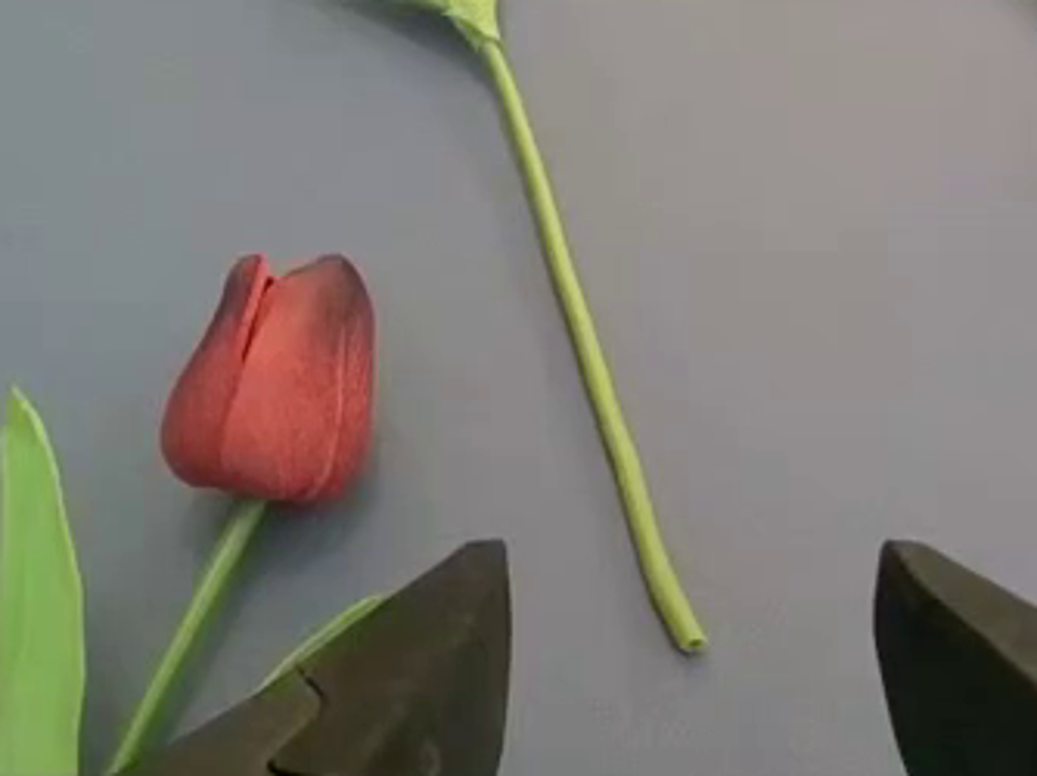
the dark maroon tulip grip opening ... 33 mm
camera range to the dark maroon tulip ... 170 mm
